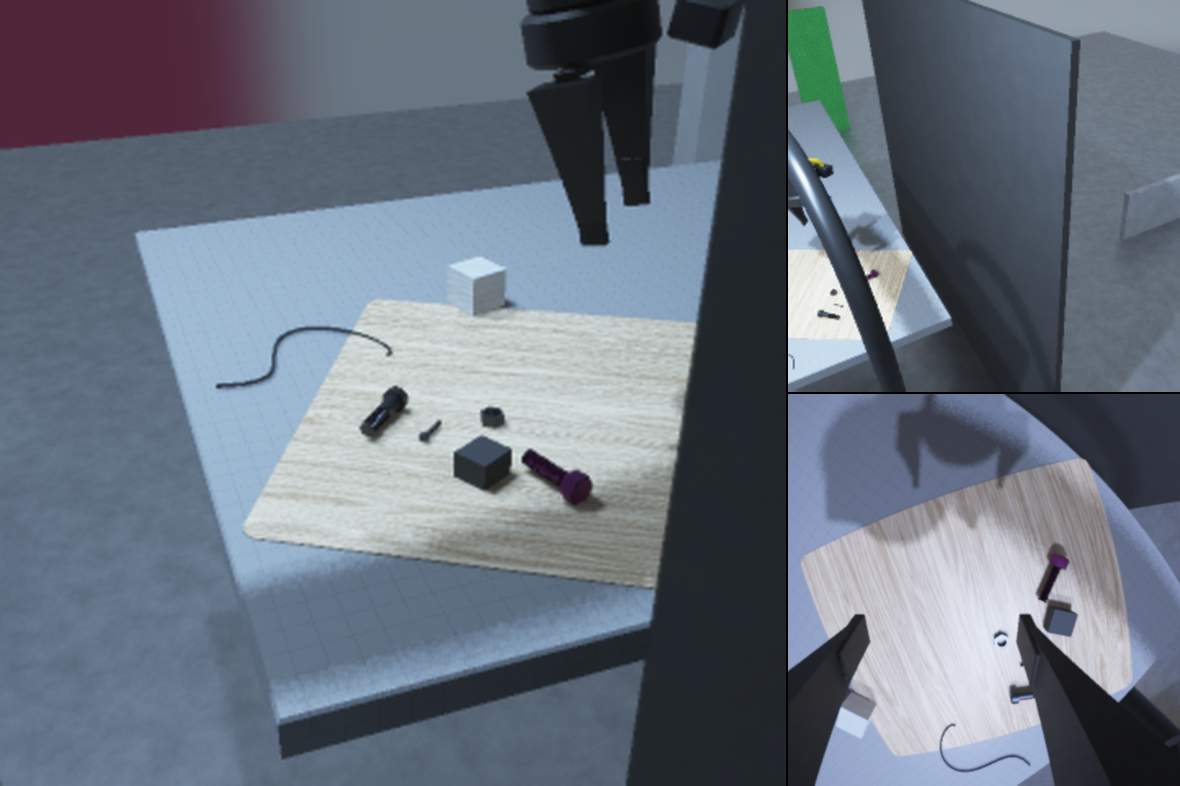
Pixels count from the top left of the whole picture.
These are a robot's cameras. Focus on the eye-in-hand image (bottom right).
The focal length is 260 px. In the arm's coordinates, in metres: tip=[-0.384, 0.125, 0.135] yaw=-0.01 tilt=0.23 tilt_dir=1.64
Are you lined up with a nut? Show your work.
Nut: at (1004, 645)
Where the gripper would land: (954, 584)
Gap right in the picture ~ 0.055 m
Gap up in the picture ~ -0.067 m
Picture right, in the arm's axes = (cos(yaw), sin(yaw)) = (cos(-0.01), sin(-0.01)) = (1.000, -0.010)
Picture up, in the arm's axes = (-sin(yaw), cos(yaw)) = (0.010, 1.000)
Move = gap right * picture right + gap up * picture up = 0.055 * (1.000, -0.010) + (-0.067) * (0.010, 1.000) = (0.054, -0.068) m
Goal = tip + move = (-0.384, 0.125) + (0.054, -0.068) = (-0.330, 0.057) m
Length of the move = sqrt(0.054**2 + (-0.068)**2) = 0.087 m
Lined up (within 0.02 m)? 0.087 >= 0.02, so no
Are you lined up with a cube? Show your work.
Cube: at (855, 714)
Where the gripper would land: (954, 584)
Gap right in the picture ~ -0.118 m
Gap up in the picture ~ -0.148 m
Picture right, in the arm's axes = (cos(yaw), sin(yaw)) = (cos(-0.01), sin(-0.01)) = (1.000, -0.010)
Picture up, in the arm's axes = (-sin(yaw), cos(yaw)) = (0.010, 1.000)
Move = gap right * picture right + gap up * picture up = -0.118 * (1.000, -0.010) + (-0.148) * (0.010, 1.000) = (-0.119, -0.147) m
Goal = tip + move = (-0.384, 0.125) + (-0.119, -0.147) = (-0.503, -0.022) m
Length of the move = sqrt((-0.119)**2 + (-0.147)**2) = 0.189 m
Lined up (within 0.02 m)? 0.189 >= 0.02, so no
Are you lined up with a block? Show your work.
Block: at (1059, 620)
Where the gripper would land: (954, 584)
Gap right in the picture ~ 0.111 m
Gap up in the picture ~ -0.036 m
Picture right, in the arm's axes = (cos(yaw), sin(yaw)) = (cos(-0.01), sin(-0.01)) = (1.000, -0.010)
Picture up, in the arm's axes = (-sin(yaw), cos(yaw)) = (0.010, 1.000)
Move = gap right * picture right + gap up * picture up = 0.111 * (1.000, -0.010) + (-0.036) * (0.010, 1.000) = (0.111, -0.037) m
Goal = tip + move = (-0.384, 0.125) + (0.111, -0.037) = (-0.273, 0.088) m
Length of the move = sqrt(0.111**2 + (-0.037)**2) = 0.117 m
Lined up (within 0.02 m)? 0.117 >= 0.02, so no
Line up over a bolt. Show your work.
Bolt: at (1055, 568)
Where the gripper would land: (954, 584)
Gap right in the picture ~ 0.106 m
Gap up in the picture ~ 0.018 m
Picture right, in the arm's axes = (cos(yaw), sin(yaw)) = (cos(-0.01), sin(-0.01)) = (1.000, -0.010)
Picture up, in the arm's axes = (-sin(yaw), cos(yaw)) = (0.010, 1.000)
Move = gap right * picture right + gap up * picture up = 0.106 * (1.000, -0.010) + 0.018 * (0.010, 1.000) = (0.106, 0.017) m
Goal = tip + move = (-0.384, 0.125) + (0.106, 0.017) = (-0.278, 0.142) m
Length of the move = sqrt(0.106**2 + 0.017**2) = 0.107 m
Lined up to begin with (within 0.02 m)? 0.107 >= 0.02, so no
